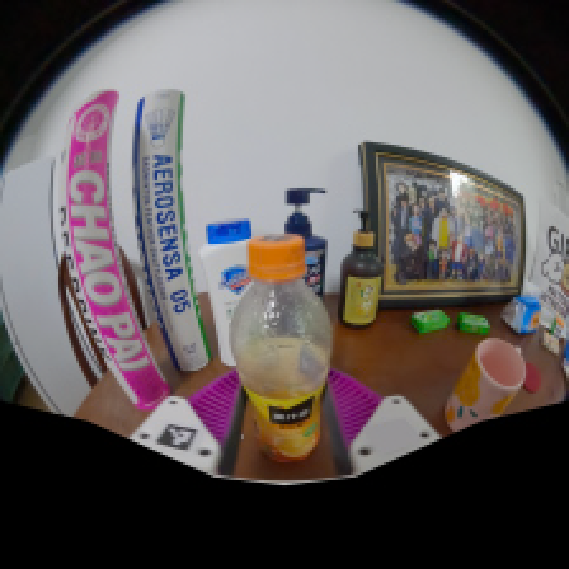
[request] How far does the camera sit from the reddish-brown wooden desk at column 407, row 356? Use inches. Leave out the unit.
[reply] 12.1
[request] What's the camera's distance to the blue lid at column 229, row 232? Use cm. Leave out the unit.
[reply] 24.3
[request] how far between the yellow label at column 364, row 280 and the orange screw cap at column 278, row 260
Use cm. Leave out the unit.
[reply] 28.6
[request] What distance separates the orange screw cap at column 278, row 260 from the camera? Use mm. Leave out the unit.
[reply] 95
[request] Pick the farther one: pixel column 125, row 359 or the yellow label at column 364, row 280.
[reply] yellow label at column 364, row 280
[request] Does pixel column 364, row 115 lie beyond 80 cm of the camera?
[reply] Nope
